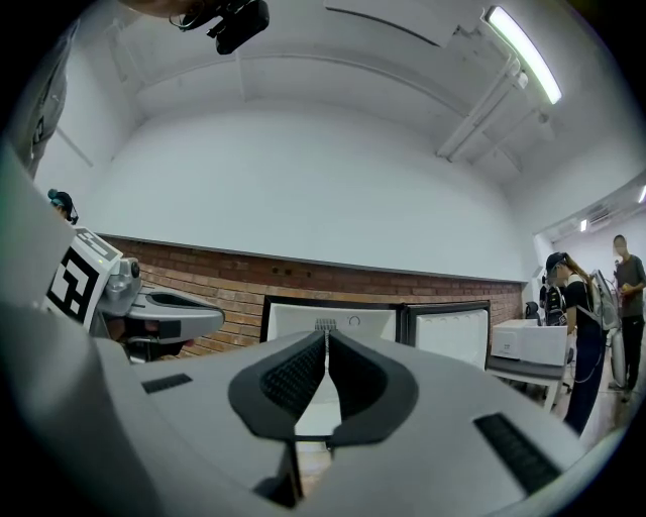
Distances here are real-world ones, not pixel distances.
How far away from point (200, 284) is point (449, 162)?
8.360 ft

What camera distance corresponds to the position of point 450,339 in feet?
1.25

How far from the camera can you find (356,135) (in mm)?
1069

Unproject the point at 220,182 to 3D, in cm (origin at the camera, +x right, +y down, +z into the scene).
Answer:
(-63.6, -46.4, 77.3)

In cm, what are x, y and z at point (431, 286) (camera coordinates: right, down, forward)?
(78.6, 20.8, 98.1)

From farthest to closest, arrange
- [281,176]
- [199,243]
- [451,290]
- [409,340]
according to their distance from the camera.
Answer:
[451,290] > [281,176] > [199,243] > [409,340]

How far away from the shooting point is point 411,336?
1.221 ft

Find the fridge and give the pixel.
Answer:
[347, 322]

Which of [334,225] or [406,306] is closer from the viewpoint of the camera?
[406,306]

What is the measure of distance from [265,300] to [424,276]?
1.06 m

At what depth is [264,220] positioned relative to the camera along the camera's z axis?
0.76 m

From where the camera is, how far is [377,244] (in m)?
0.83

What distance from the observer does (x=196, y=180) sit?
752 mm

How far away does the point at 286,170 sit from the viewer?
86.2cm

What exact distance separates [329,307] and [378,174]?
1000 millimetres

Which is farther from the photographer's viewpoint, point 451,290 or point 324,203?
point 451,290

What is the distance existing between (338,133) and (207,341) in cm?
171.2

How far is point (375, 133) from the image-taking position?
112.9cm
